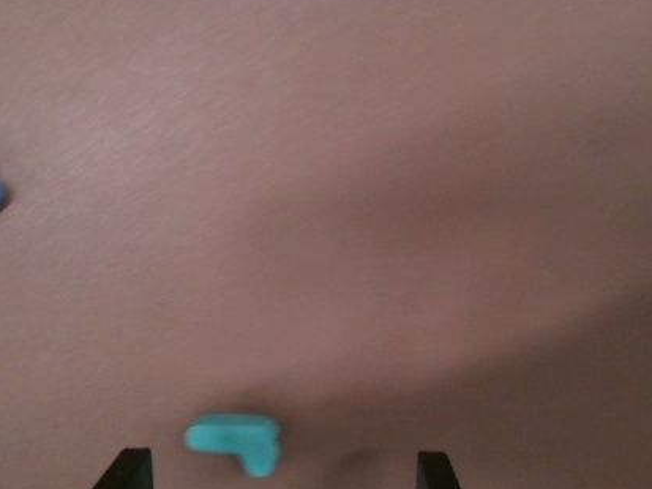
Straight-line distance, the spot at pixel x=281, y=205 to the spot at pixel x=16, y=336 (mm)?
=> about 92 mm
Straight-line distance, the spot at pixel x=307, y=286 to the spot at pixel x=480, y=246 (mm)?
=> about 51 mm
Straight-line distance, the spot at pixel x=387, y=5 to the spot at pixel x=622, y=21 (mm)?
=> about 62 mm
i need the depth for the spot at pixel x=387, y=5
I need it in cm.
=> about 16.5 cm
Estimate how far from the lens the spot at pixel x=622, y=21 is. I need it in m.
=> about 0.161 m
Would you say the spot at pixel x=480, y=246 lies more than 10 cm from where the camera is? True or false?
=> true
